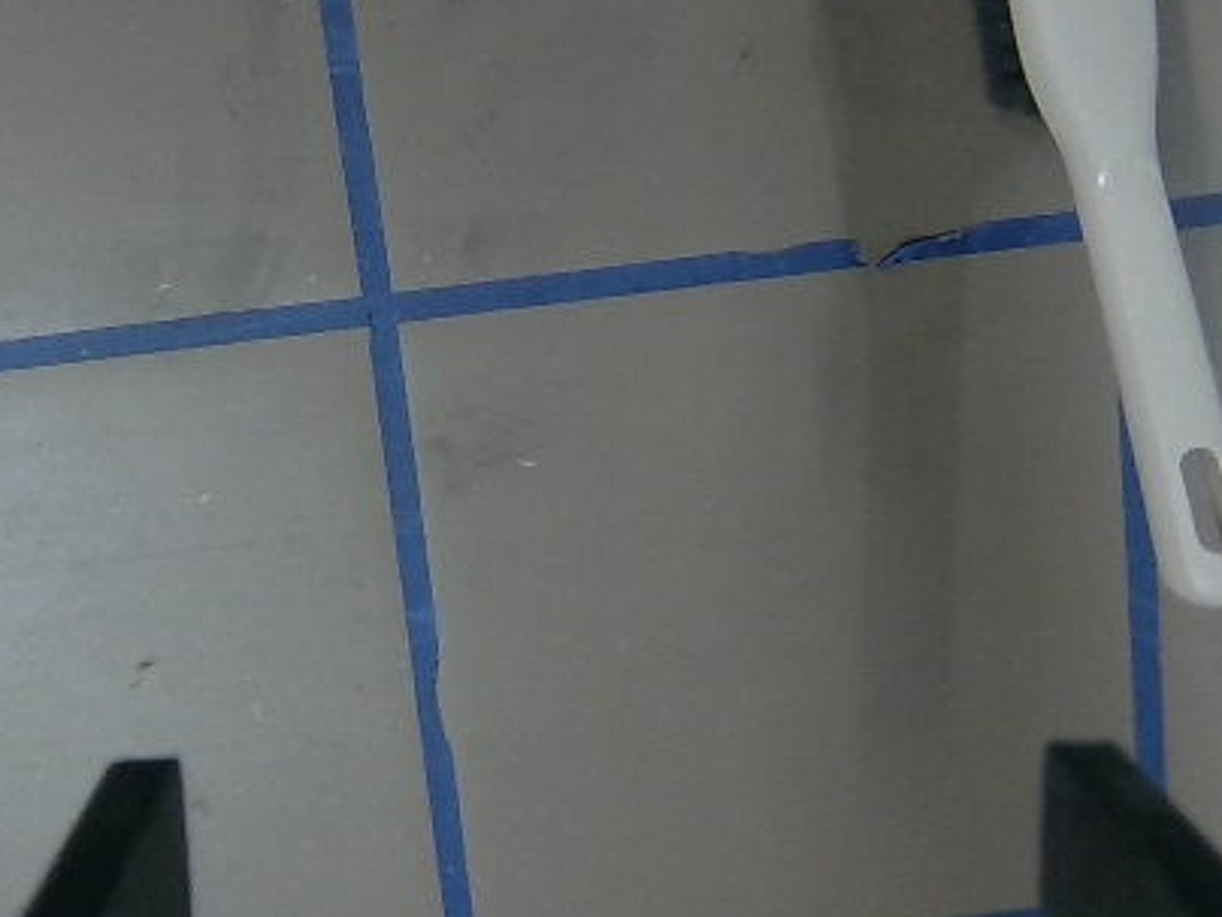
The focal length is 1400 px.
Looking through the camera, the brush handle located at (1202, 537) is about 38.2 cm away.
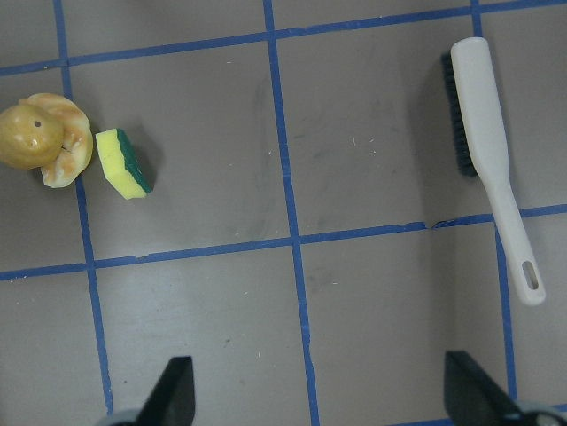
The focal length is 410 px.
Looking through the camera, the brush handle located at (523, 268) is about 40.8 cm away.
